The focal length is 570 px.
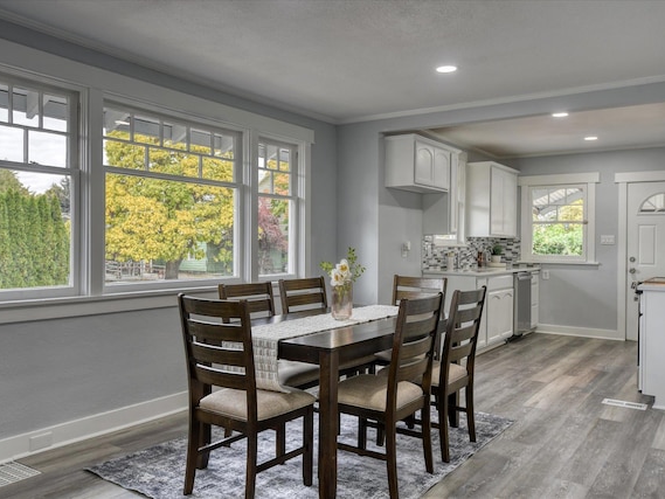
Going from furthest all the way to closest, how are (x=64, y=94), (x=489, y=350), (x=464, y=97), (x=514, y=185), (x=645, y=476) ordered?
(x=514, y=185), (x=489, y=350), (x=464, y=97), (x=64, y=94), (x=645, y=476)

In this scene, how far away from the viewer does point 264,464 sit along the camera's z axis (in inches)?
100

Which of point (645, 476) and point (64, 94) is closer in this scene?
point (645, 476)

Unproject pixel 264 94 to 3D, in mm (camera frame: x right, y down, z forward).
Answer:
(-552, -1268, 4677)

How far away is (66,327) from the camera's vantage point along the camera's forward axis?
3.46 metres

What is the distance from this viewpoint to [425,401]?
9.51 feet

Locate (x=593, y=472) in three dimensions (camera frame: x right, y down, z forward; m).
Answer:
(1.38, 1.18, 3.00)

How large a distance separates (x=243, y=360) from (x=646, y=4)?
260 cm

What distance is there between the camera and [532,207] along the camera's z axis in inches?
307

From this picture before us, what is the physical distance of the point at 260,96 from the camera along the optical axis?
4.74 metres

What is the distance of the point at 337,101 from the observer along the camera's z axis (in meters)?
4.91

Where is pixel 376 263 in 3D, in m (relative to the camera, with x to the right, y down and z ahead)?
(0.42, 0.13, 5.44)

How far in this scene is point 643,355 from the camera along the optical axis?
4.33 metres

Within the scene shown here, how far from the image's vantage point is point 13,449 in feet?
10.5

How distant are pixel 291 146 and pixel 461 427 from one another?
288 centimetres

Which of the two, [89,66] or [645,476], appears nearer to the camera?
[645,476]

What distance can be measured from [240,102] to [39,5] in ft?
6.04

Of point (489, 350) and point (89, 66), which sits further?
point (489, 350)

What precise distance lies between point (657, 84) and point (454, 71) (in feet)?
4.90

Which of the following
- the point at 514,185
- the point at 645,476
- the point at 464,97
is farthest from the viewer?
the point at 514,185

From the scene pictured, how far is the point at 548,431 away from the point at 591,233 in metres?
4.40

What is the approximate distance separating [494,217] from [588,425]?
3582mm

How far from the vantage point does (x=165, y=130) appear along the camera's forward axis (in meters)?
4.16
